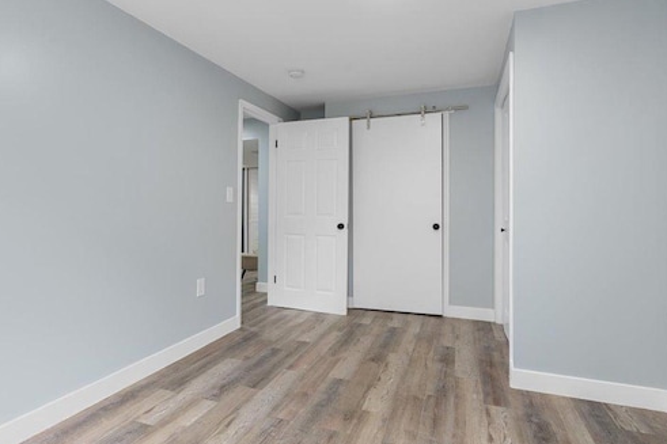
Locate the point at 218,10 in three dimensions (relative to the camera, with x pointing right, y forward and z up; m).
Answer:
(-0.71, 2.31, 1.29)

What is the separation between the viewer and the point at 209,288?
3.19 meters

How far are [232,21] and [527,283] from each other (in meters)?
2.46

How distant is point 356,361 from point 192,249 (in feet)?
4.81

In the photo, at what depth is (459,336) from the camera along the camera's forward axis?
3649 millimetres

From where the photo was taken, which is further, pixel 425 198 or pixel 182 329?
pixel 425 198

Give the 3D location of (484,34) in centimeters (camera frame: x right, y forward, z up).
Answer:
(104, 283, 131)

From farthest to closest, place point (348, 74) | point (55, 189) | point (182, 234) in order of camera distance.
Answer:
point (348, 74) > point (182, 234) > point (55, 189)

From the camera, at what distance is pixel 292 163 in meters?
4.39

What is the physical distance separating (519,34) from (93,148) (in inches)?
103

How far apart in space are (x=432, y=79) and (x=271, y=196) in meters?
2.08

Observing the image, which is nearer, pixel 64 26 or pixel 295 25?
pixel 64 26

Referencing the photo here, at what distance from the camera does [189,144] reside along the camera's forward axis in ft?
9.50

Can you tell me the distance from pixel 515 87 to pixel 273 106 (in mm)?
2552

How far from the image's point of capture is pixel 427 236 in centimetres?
426

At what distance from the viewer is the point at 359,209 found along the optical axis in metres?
4.45

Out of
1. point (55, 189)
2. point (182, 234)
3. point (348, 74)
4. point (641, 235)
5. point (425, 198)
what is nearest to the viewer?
point (55, 189)

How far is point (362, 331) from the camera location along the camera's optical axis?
12.1 ft

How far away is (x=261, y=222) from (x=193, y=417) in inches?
127

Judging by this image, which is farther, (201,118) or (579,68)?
(201,118)

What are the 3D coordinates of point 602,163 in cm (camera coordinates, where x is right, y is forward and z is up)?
(150, 240, 34)

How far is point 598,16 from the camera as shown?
2.39 meters

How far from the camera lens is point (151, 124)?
8.24 ft
